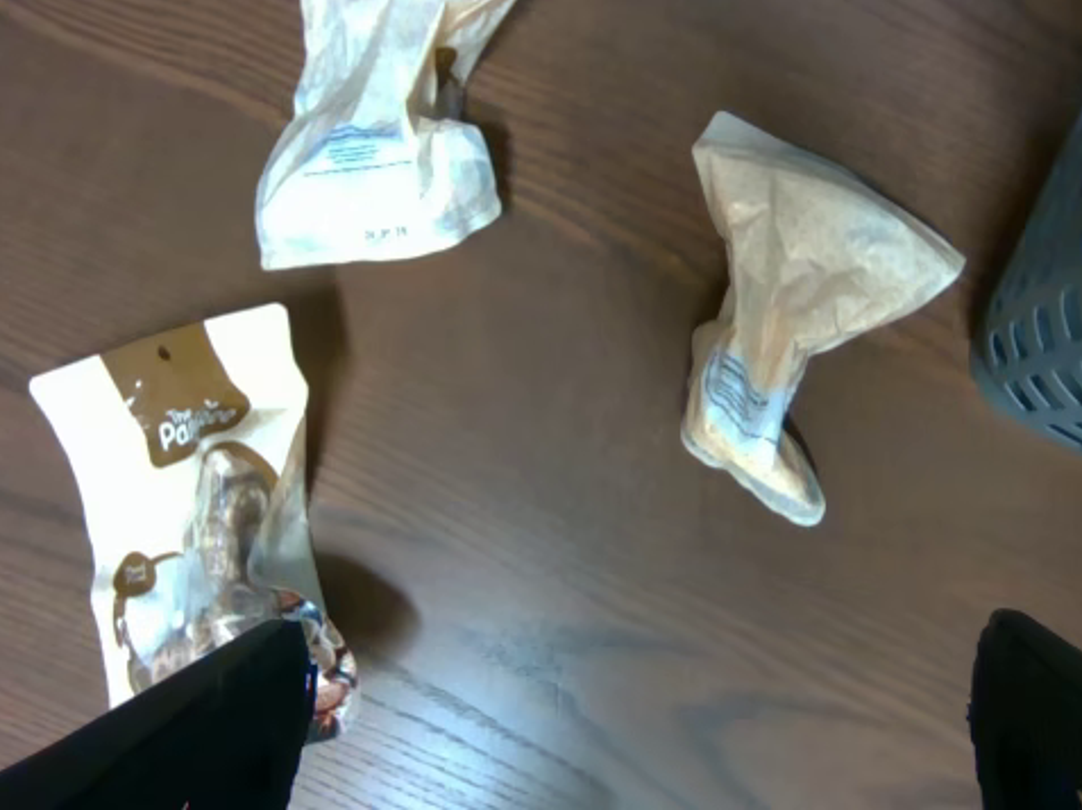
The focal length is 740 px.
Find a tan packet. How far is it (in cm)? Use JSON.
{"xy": [844, 264], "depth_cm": 37.2}
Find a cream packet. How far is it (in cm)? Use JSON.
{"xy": [375, 187], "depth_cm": 36.2}
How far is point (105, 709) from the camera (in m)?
0.374
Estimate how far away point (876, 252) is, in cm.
37.2
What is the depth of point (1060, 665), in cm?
7.8
